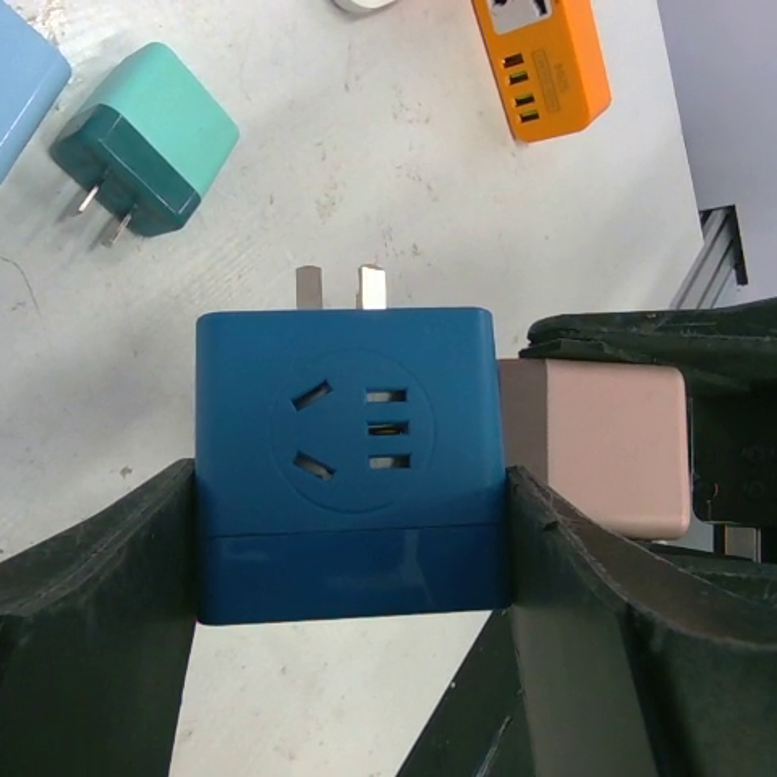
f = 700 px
With only the camera's flash lighting them and equally reflective surfaces, which should I tell someone will look brighter, the blue cubic plastic socket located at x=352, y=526 or the teal plug?

the blue cubic plastic socket

To get the blue cubic plastic socket sliding toward the teal plug, which side of it do I hit, right or left, camera view?

right

If the arm slides the blue cubic plastic socket to the right in the image, does that move it away from or toward the teal plug?

away from

Moving straight from the camera at a steady speed, which of the blue cubic plastic socket or the teal plug would be reached sooner?

the blue cubic plastic socket

